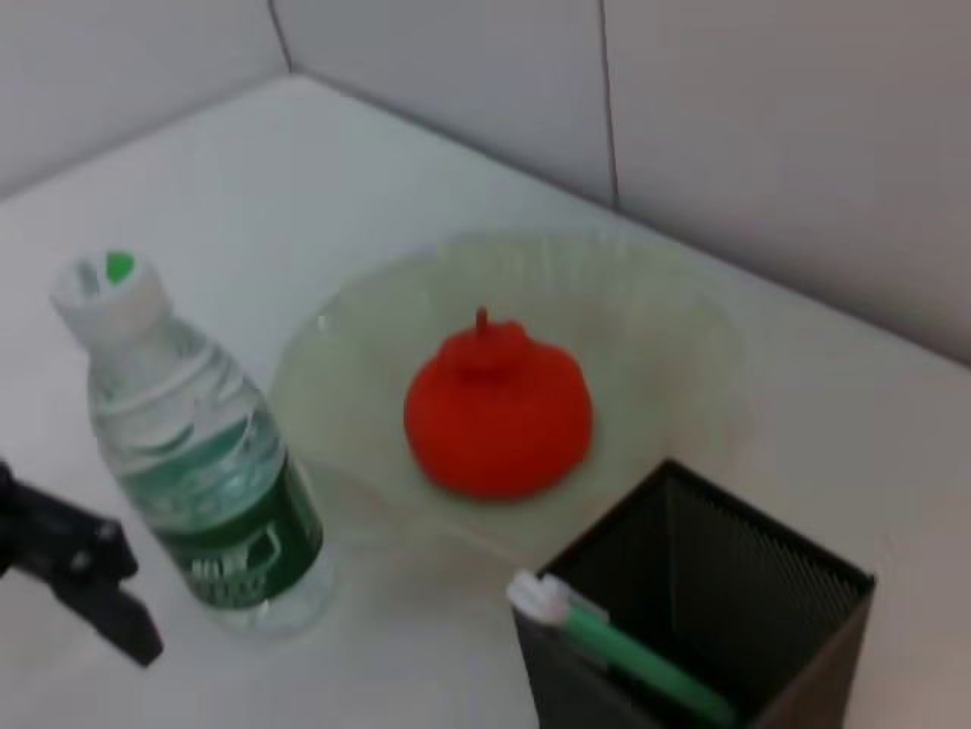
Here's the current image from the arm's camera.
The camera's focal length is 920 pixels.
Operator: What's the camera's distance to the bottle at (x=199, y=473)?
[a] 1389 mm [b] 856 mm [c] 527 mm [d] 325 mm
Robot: [d]
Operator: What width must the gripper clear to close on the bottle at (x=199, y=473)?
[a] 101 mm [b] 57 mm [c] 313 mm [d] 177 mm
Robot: [b]
